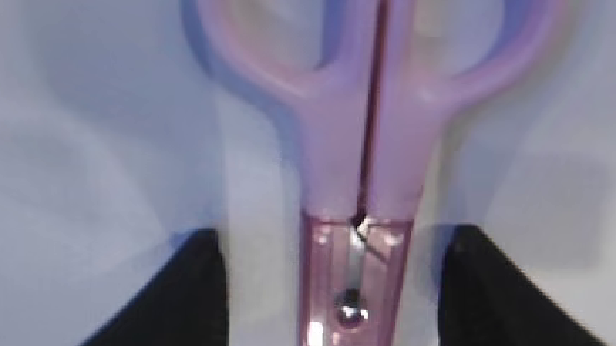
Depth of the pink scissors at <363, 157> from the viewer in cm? 11.1
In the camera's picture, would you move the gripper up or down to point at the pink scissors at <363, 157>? up
